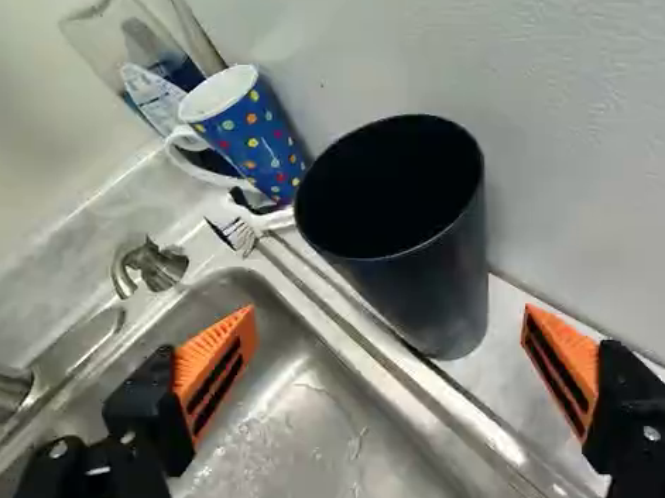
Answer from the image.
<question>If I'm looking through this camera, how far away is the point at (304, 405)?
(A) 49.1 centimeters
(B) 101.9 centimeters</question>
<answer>(A)</answer>
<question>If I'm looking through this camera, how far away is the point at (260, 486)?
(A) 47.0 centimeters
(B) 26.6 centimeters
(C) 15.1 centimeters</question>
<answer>(A)</answer>
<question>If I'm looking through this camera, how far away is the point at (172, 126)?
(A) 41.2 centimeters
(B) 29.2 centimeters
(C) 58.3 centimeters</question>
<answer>(A)</answer>
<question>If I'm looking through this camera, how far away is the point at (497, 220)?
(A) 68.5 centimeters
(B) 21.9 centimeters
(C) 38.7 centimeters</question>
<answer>(B)</answer>
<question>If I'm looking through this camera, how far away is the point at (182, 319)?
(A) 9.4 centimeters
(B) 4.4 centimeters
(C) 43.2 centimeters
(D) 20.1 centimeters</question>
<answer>(C)</answer>
